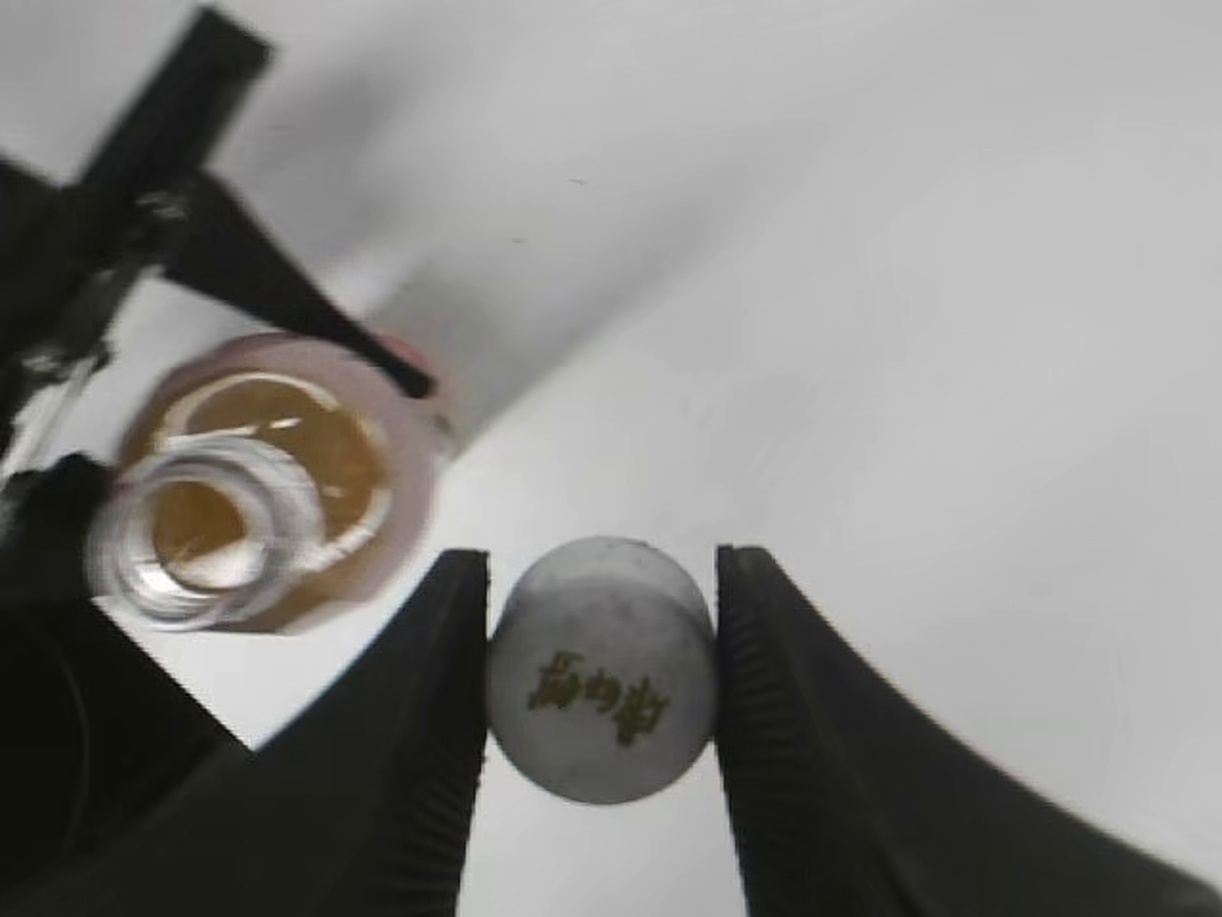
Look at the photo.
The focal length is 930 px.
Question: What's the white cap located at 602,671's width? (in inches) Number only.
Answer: 1.0

